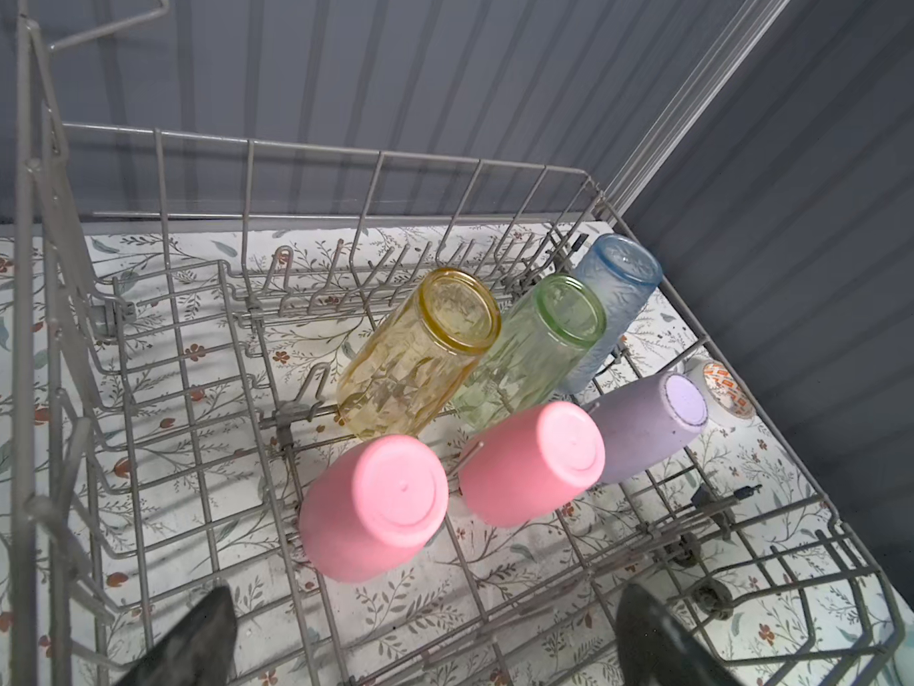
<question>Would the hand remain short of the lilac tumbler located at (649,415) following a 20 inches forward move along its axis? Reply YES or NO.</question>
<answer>NO</answer>
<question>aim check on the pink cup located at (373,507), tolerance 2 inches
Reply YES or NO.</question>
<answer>NO</answer>
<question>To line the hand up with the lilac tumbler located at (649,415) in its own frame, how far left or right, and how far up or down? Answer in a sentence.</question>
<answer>It's 7.5 inches right and 4.9 inches down.</answer>
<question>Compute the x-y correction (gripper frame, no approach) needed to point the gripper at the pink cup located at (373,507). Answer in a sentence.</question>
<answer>You'd move 1.0 inches left and 3.5 inches down.</answer>
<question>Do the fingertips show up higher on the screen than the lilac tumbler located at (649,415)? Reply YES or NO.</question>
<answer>NO.</answer>
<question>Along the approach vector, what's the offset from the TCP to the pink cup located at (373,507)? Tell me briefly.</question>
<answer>4.7 inches from the fingertips.</answer>
